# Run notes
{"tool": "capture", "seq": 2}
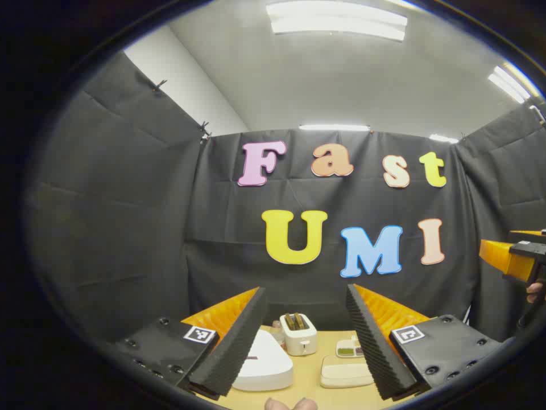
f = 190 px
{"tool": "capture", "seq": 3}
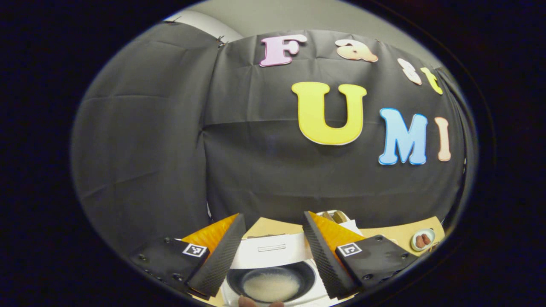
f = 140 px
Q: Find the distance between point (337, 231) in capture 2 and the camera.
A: Depth: 0.94 m.
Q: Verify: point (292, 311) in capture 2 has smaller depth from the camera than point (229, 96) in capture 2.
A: Yep.
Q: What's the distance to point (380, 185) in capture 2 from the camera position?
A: Around 0.94 m.
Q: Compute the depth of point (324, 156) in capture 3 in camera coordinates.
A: About 0.58 m.
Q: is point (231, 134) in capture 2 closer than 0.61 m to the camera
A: Nope.
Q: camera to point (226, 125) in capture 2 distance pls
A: It's 2.50 m away.
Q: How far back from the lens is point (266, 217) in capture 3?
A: It's roughly 0.69 m from the lens.
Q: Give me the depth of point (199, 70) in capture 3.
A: Depth: 0.64 m.
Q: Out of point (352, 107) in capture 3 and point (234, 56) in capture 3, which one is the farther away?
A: The more distant is point (234, 56) in capture 3.
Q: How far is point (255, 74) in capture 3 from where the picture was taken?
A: 0.64 m from the camera.
